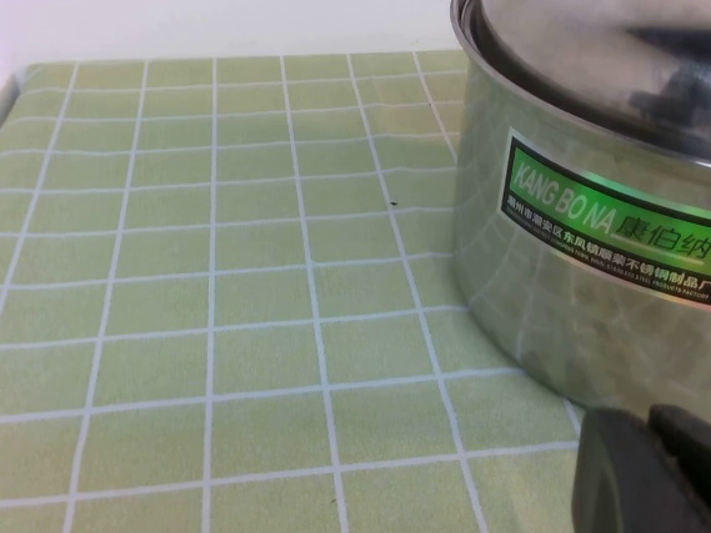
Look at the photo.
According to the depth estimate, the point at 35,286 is 14.6 inches from the camera.
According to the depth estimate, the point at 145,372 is 12.9 inches from the camera.
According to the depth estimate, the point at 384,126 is 19.5 inches from the camera.
